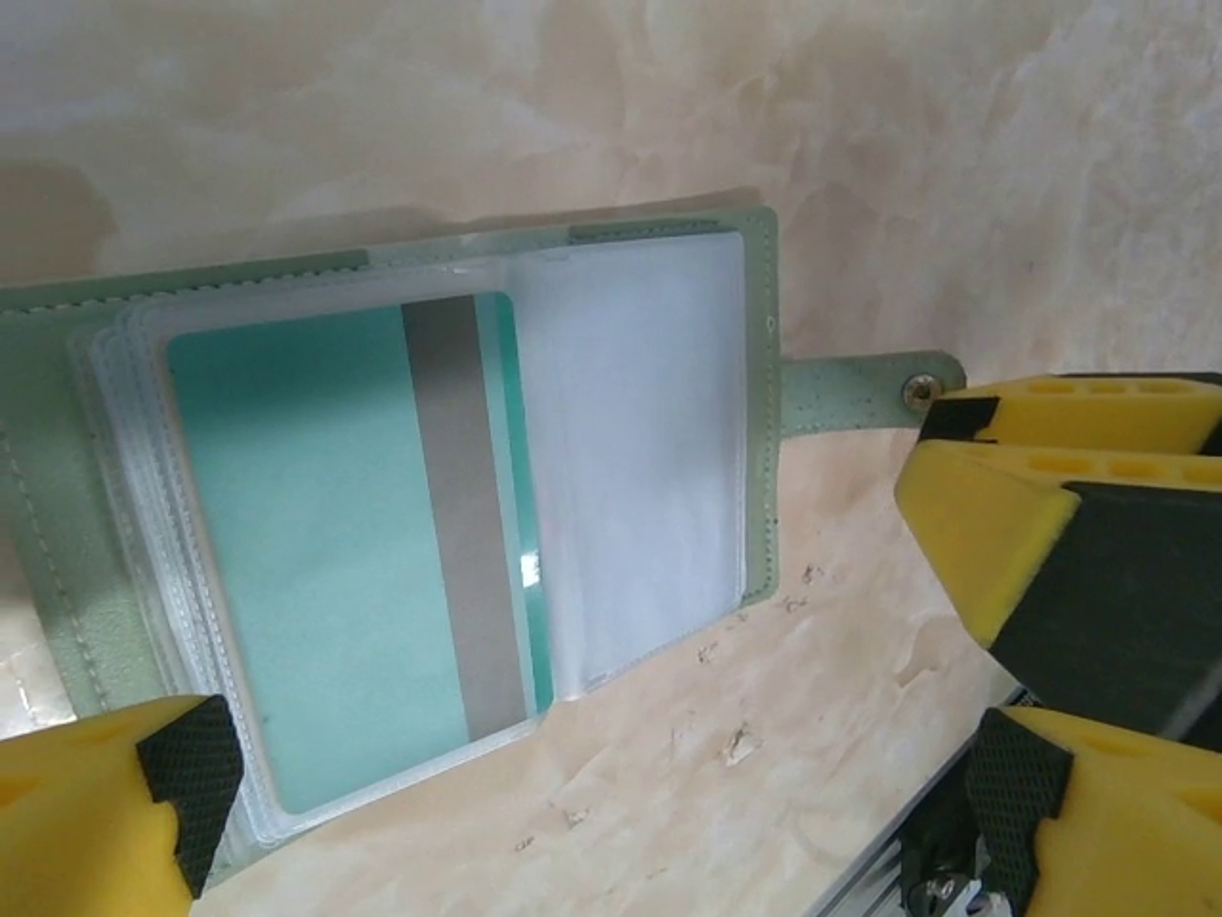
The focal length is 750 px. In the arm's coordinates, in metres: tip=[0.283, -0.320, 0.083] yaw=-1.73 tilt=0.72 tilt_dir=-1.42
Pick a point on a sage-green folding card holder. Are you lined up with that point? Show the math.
Sage-green folding card holder: pixel (548, 415)
Where the gripper would land, going straight down: (400, 591)
Error right in the image ≈ 0.034 m
Error up in the image ≈ 0.029 m
Image right, in the arm's axes = (cos(yaw), sin(yaw)) = (cos(-1.73), sin(-1.73)) = (-0.159, -0.987)
Image up, in the arm's axes = (-sin(yaw), cos(yaw)) = (0.987, -0.159)
Move = error right · image right + error up · image up = 0.034 · (-0.159, -0.987) + 0.029 · (0.987, -0.159) = (0.023, -0.038) m
New position = tip + move = (0.283, -0.320) + (0.023, -0.038) = (0.306, -0.358) m
Length of the move = √(0.023² + (-0.038)²) = 0.044 m
Lined up (within 0.02 m)? 0.044 ≥ 0.02, so no
